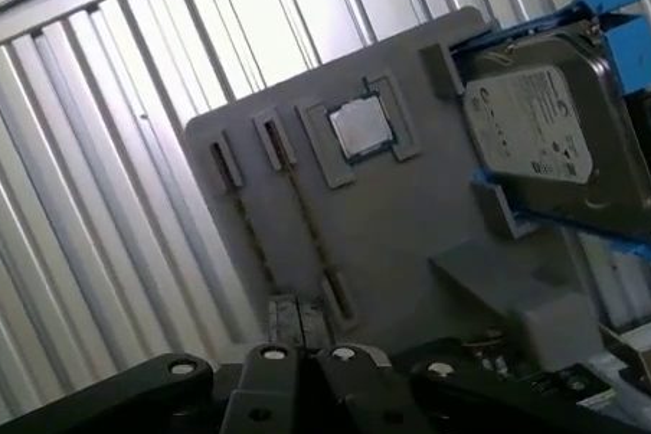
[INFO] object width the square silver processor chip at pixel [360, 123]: 3.4 cm
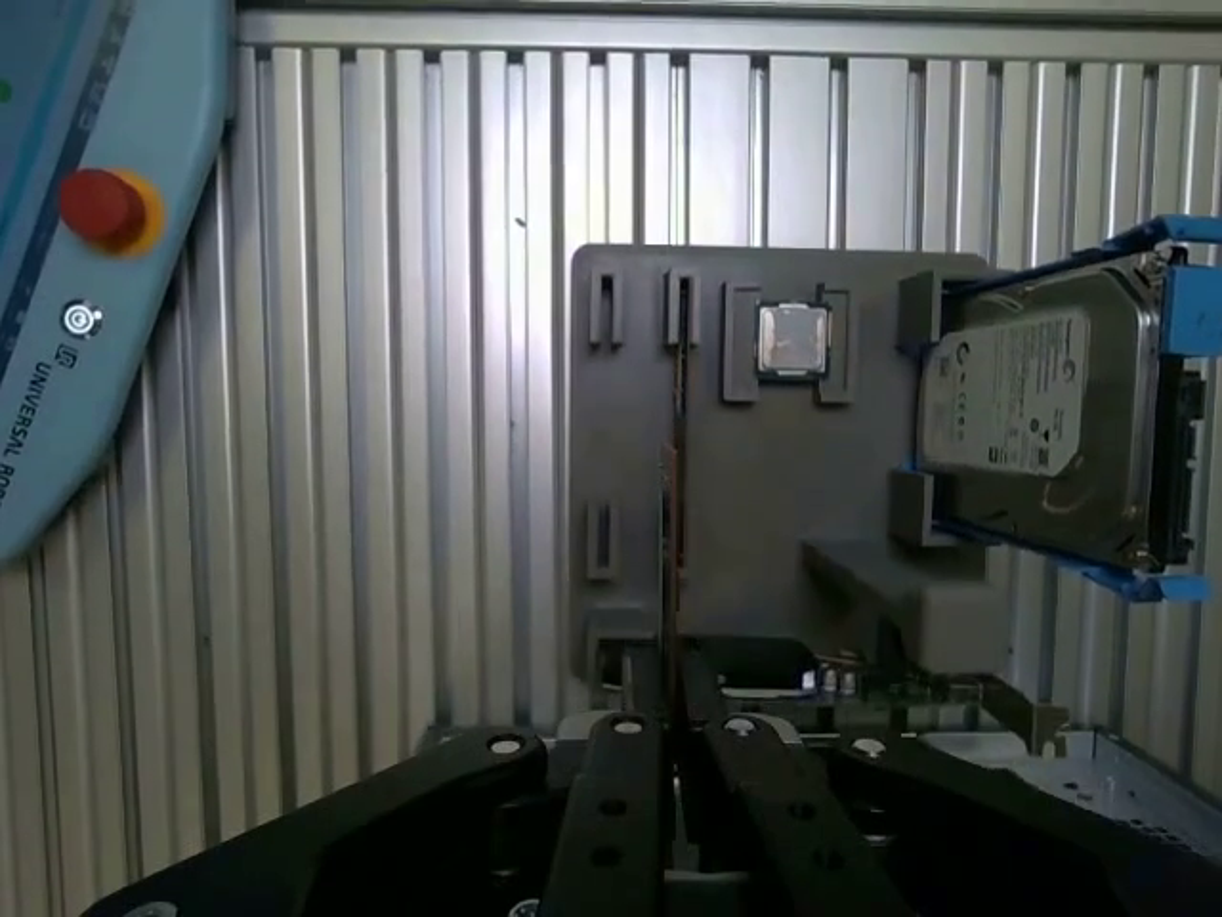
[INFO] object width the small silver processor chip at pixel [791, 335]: 3.4 cm
